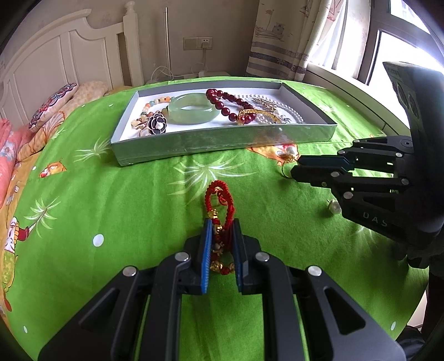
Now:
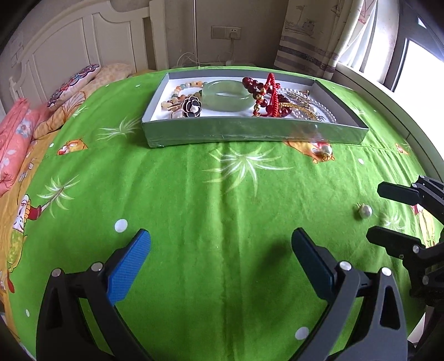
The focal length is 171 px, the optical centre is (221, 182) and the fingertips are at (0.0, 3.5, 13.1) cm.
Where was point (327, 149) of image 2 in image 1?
[292, 150]
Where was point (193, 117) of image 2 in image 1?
[158, 134]
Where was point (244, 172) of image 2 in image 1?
[206, 181]
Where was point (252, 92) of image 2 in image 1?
[214, 102]
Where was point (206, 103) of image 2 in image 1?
[172, 118]
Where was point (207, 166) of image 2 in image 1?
[172, 179]
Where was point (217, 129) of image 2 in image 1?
[181, 143]
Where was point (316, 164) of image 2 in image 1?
[280, 166]
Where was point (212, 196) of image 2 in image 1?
[176, 207]
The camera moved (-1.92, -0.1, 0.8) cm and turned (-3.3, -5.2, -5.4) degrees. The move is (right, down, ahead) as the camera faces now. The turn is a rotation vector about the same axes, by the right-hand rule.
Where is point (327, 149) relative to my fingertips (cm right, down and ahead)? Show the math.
Match in image 1: (292, 150)
Lens distortion: too large to triangulate
Depth ~ 17.8 cm
Right of the camera ~ 13.1 cm
Down from the camera ~ -4.1 cm
From the fingertips = (right, down, depth) - fingertips = (13.1, -4.1, 17.8) - (0.0, 3.5, 13.1) = (13.1, -7.6, 4.7) cm
Would closing now pinch that exact spot? no
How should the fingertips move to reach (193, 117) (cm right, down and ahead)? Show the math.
Match in image 1: (158, 134)
Lens distortion: too large to triangulate
Depth ~ 14.5 cm
Right of the camera ~ -2.5 cm
Down from the camera ~ -5.8 cm
From the fingertips = (right, down, depth) - fingertips = (-2.5, -5.8, 14.5) - (0.0, 3.5, 13.1) = (-2.5, -9.3, 1.4) cm
Would closing now pinch that exact spot? no
